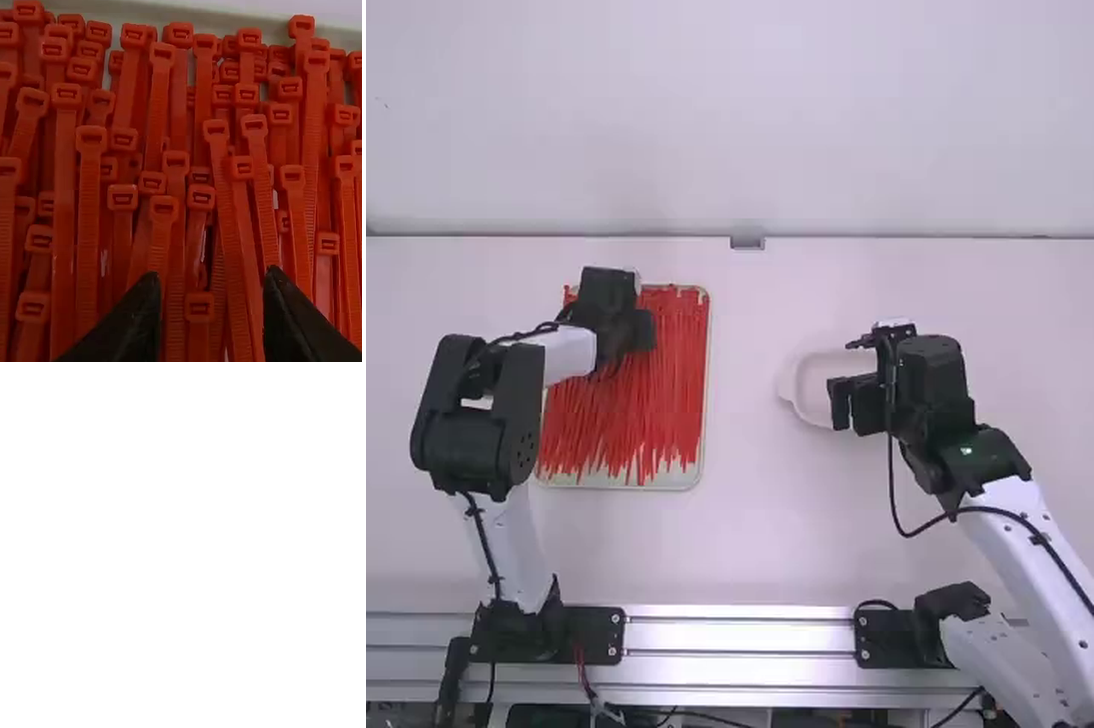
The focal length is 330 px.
range to the pale tray at (222, 16): 0.131 meters
TCP line-up move for the pale tray at (222, 16): right 0.004 meters, then up 0.068 meters
